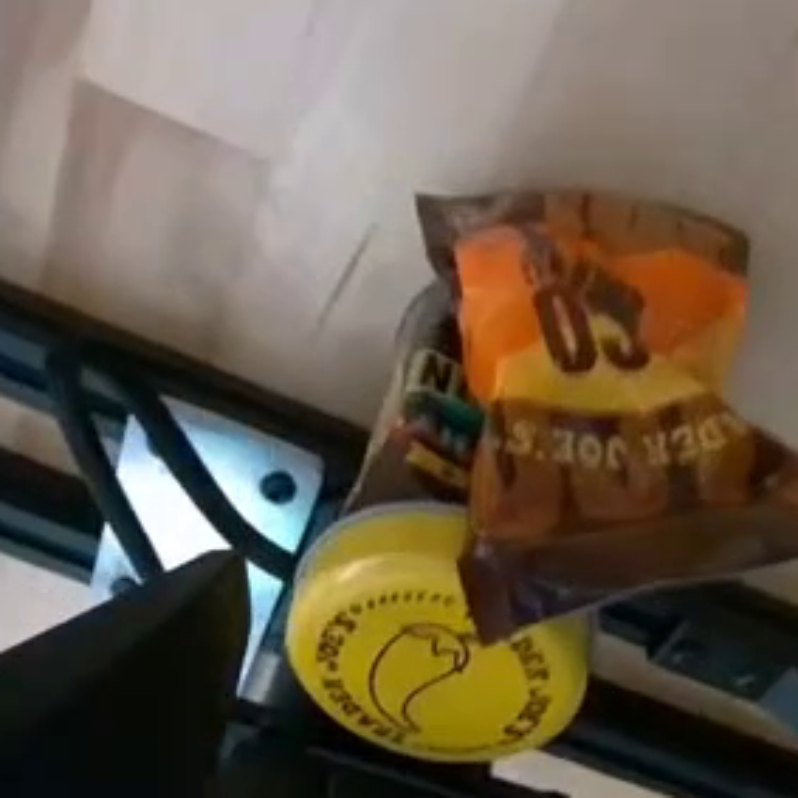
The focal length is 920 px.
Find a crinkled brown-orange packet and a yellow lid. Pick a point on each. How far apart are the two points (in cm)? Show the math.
Crinkled brown-orange packet: pixel (638, 492), depth ≈ 13.3 cm
Yellow lid: pixel (452, 700), depth ≈ 14.1 cm
Offset across the image ≈ 4.3 cm
Depth offset = 14.1 - 13.3 = 0.8 cm
Total distance = √(offset across the image² + depth offset²) = √(4.3² + 0.8²) = 4.4 cm
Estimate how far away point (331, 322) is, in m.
0.234
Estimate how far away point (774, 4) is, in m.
0.185
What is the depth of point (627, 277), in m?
0.178
